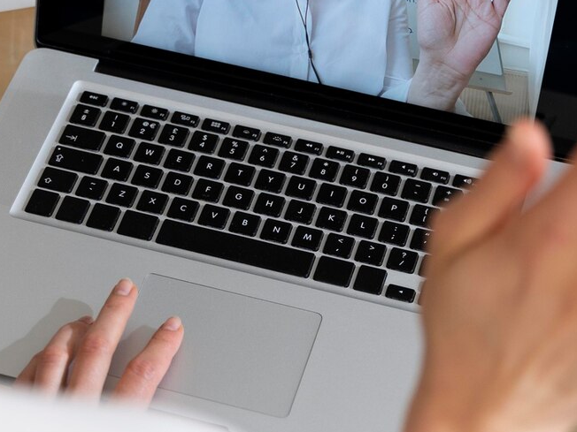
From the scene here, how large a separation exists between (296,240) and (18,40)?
33cm

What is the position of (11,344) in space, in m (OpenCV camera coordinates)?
(-0.20, 0.09, 0.96)

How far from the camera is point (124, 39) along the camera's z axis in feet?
3.54

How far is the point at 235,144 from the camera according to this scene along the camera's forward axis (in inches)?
41.5

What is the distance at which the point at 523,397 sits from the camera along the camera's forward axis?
1.92ft

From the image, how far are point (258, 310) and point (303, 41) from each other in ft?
0.73

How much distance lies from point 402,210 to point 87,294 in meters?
0.25

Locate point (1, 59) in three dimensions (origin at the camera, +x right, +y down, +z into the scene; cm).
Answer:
(-25, -14, 113)

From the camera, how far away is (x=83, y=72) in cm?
109

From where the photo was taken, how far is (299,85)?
1063 millimetres

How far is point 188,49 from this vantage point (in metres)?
1.07

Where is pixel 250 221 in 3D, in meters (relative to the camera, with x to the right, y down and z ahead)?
(-0.03, 0.00, 1.02)

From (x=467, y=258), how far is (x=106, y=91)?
56 centimetres

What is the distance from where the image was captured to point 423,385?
602 mm

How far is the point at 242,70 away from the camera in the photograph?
107 cm

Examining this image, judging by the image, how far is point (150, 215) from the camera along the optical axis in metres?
1.02

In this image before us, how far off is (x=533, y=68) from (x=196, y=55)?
0.90 ft

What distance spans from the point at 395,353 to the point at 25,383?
0.88 feet
